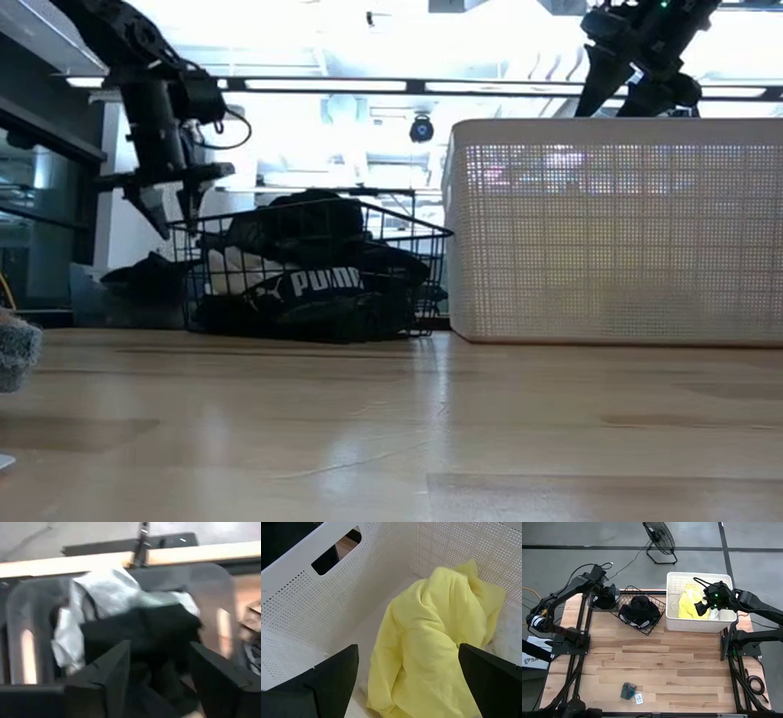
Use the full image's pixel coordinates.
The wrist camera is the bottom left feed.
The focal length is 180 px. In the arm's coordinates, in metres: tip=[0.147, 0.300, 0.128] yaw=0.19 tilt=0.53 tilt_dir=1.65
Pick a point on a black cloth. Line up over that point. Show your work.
Black cloth: pixel (147, 631)
Spot straight below the gripper: (150, 652)
Offset right in the image ≈ -0.002 m
Offset up in the image ≈ 0.019 m
Image right, in the arm's axes = (cos(yaw), sin(yaw)) = (cos(0.19), sin(0.19)) = (0.982, 0.189)
Image up, in the arm's axes = (-sin(yaw), cos(yaw)) = (-0.189, 0.982)
Move = offset right * image right + offset up * image up = -0.002 * (0.982, 0.189) + 0.019 * (-0.189, 0.982) = (-0.006, 0.018) m
New position = tip + move = (0.147, 0.300) + (-0.006, 0.018) = (0.141, 0.318) m
Distance to move = sqrt((-0.006)^2 + 0.018^2) = 0.019 m
Lined up before moving (within 0.02 m)? 0.019 < 0.02, so yes
